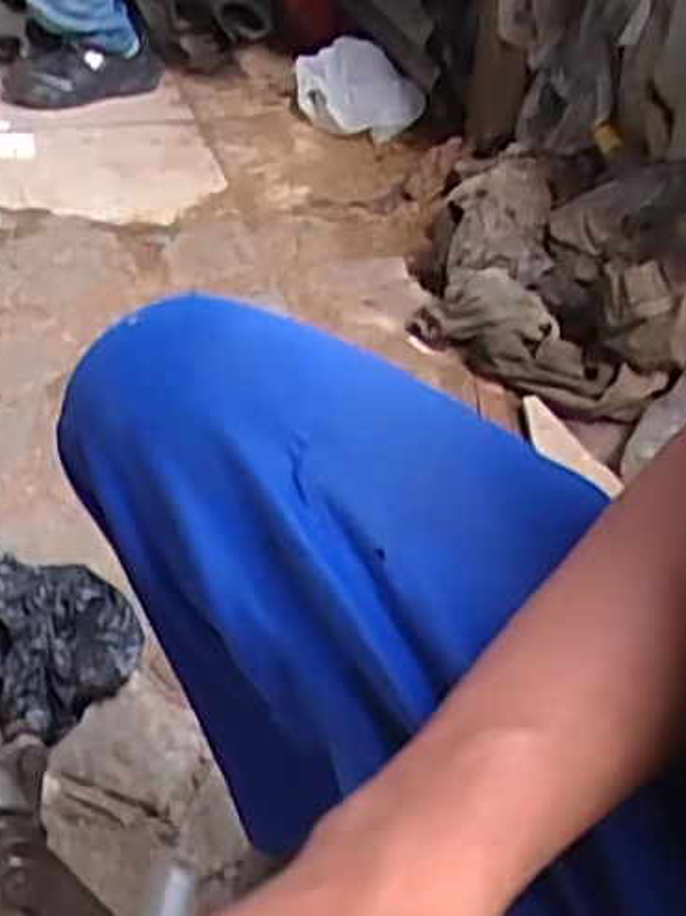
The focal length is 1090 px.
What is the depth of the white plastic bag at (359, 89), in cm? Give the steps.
Endpoints: (295, 96), (425, 96)
Actual size ≈ 21.8 cm
Size in the image = 425 - 295 = 130 px
Distance from the camera = focal length · actual size / size in the image = 1090 · 21.8 / 130 = 182.8 cm
